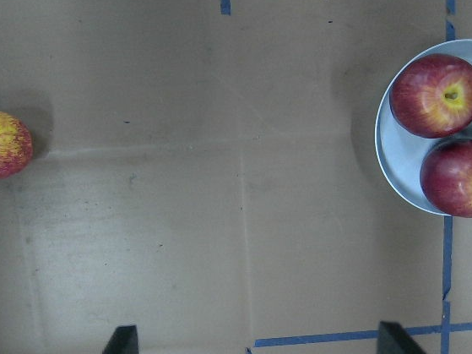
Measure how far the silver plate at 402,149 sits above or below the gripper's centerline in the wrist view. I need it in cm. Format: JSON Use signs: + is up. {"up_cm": 7}
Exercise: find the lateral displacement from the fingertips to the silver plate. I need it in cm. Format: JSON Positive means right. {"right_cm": 18}
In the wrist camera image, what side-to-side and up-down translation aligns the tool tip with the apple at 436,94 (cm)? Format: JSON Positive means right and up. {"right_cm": 18, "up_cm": 12}
